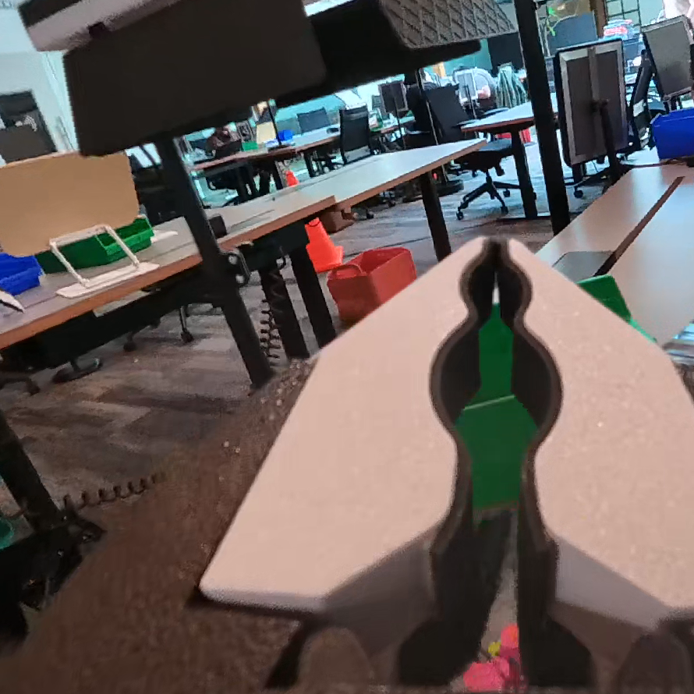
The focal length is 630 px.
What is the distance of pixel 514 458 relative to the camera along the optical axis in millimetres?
496

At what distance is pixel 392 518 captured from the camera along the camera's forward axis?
74mm

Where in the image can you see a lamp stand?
(525,12)

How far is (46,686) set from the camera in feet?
0.218

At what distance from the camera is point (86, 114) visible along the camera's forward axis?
0.488m

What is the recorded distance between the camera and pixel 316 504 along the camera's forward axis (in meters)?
0.078

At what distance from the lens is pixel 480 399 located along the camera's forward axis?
0.666 metres

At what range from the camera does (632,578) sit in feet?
0.204

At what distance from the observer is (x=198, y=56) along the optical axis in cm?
40.9
